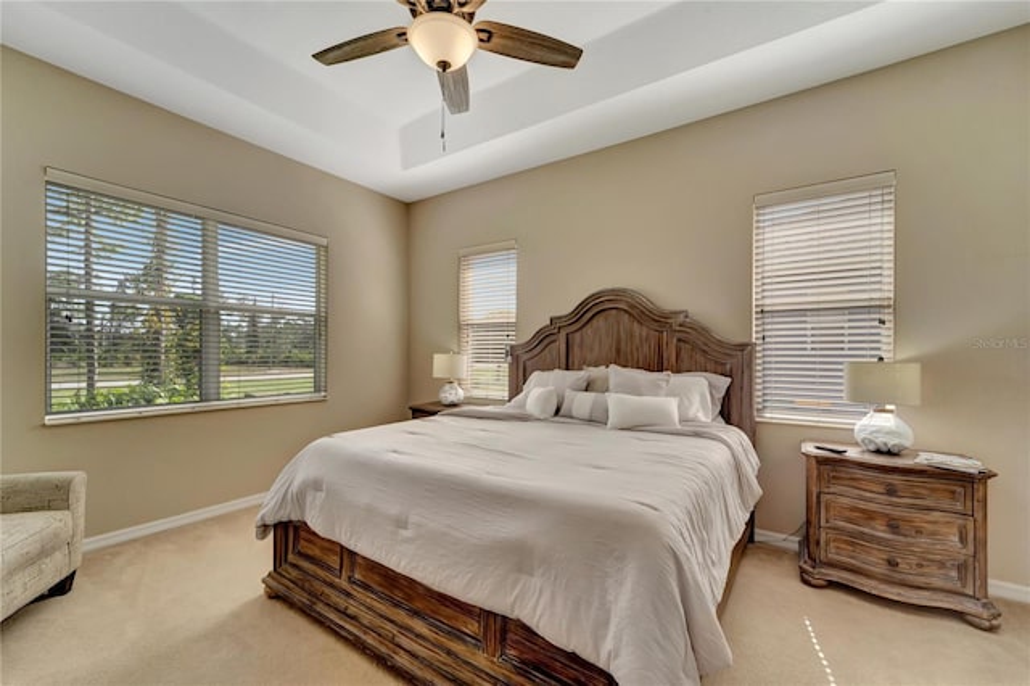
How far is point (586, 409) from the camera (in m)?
3.00
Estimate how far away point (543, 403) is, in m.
3.14
